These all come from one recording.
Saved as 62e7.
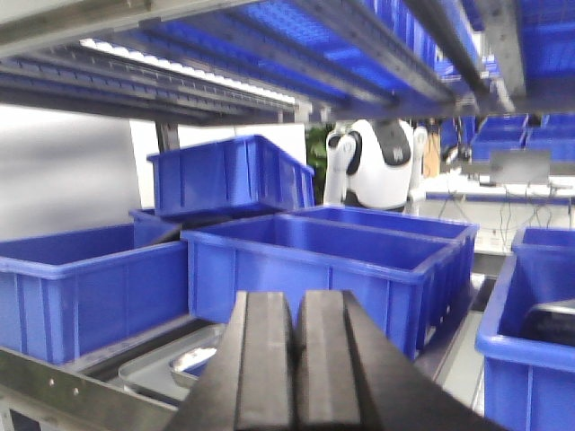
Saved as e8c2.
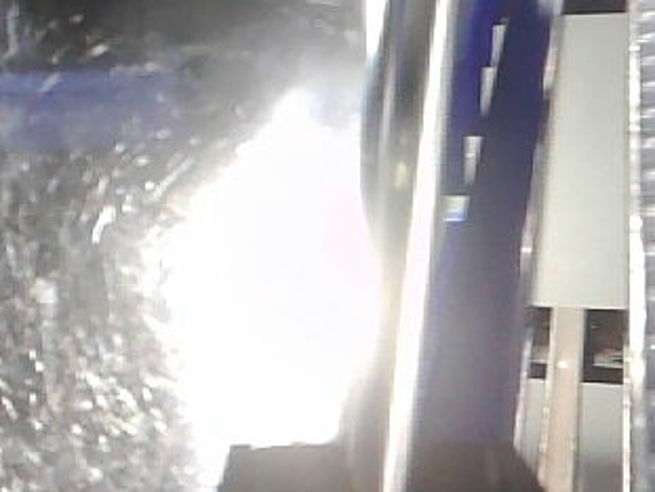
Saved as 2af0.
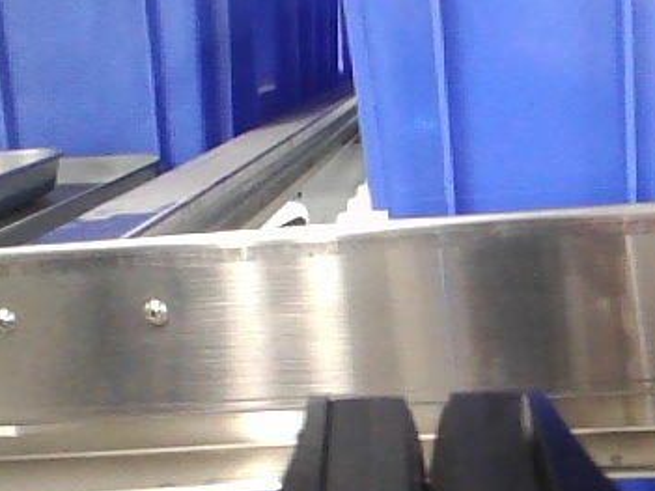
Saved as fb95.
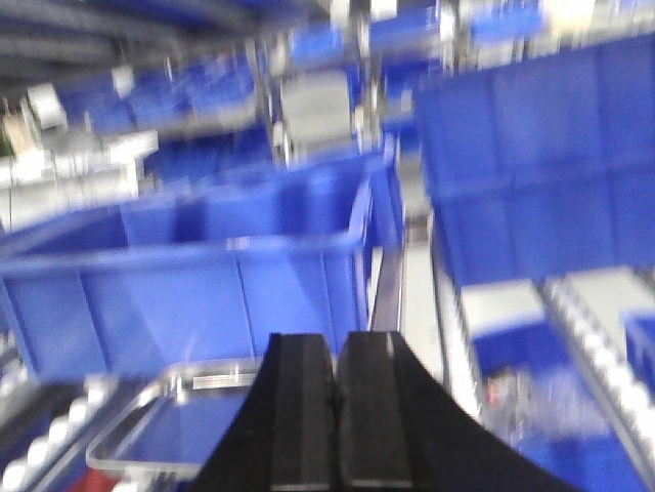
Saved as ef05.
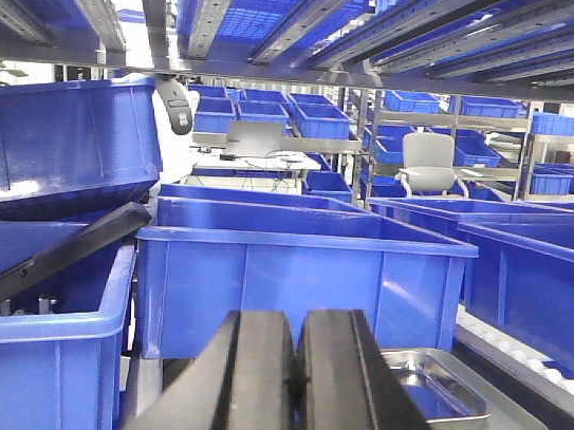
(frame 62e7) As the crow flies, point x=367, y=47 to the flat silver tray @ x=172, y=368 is 60.9 centimetres.
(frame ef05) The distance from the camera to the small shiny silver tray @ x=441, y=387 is 67.3 centimetres.
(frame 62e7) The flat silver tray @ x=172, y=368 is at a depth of 72.2 centimetres.
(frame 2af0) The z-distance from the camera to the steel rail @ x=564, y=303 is 29.7 centimetres.
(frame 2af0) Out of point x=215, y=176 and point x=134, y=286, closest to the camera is point x=134, y=286.
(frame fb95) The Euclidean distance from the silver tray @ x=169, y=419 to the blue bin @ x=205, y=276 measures 21.8 centimetres.
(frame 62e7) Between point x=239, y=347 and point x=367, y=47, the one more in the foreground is point x=239, y=347.
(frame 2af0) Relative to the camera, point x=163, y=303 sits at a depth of 32.6 centimetres.
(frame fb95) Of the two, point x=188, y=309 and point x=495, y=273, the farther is point x=495, y=273.
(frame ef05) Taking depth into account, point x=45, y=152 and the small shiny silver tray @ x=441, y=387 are 64.6 centimetres apart.
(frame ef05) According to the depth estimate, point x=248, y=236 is 68.2 centimetres from the camera.
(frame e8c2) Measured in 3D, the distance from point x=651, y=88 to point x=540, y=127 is 10.3 centimetres.
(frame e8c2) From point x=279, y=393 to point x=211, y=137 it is 6.0 centimetres.
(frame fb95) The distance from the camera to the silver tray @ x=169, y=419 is 66.8 centimetres.
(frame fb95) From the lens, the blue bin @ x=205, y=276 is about 59.4 centimetres away.
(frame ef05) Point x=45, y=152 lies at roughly 78.6 centimetres from the camera.
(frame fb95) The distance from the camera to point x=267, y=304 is 59.0 centimetres.
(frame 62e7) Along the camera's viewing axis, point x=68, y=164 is 125.0 centimetres out.
